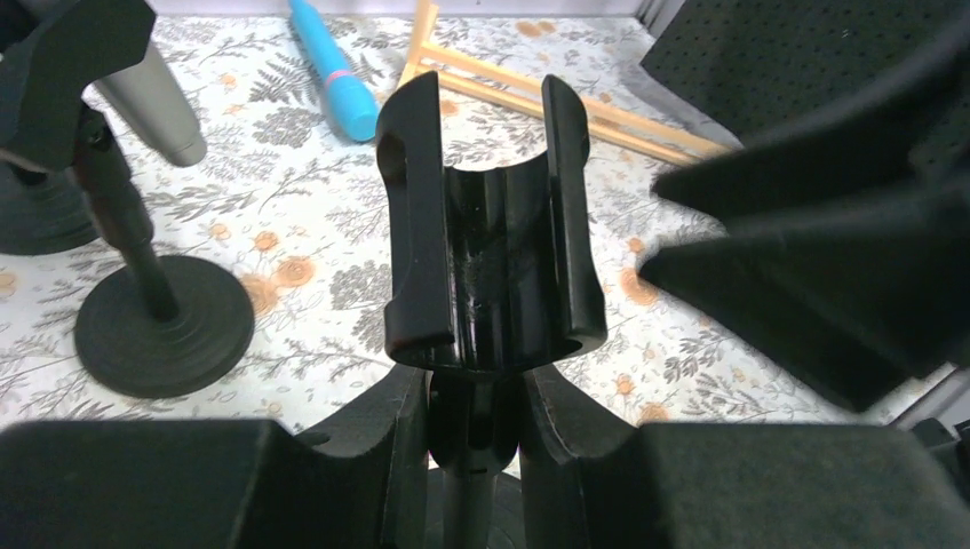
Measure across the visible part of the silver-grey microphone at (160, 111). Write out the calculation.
Real size ≈ 3.0 cm
Endpoints: (134, 131), (184, 95)
Size in the image = √((184 - 134)² + (131 - 95)²) = 62 px
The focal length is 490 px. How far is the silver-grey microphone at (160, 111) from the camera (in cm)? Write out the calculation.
Distance = focal length · real size / size in the image = 490 · 3.0 / 62 = 23.7 cm
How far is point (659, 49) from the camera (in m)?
0.663
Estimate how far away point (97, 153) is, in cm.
21.3
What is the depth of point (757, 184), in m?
0.195
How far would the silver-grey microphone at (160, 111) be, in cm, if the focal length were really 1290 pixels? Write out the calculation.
Distance = focal length · real size / size in the image = 1290 · 3.0 / 62 = 62.4 cm
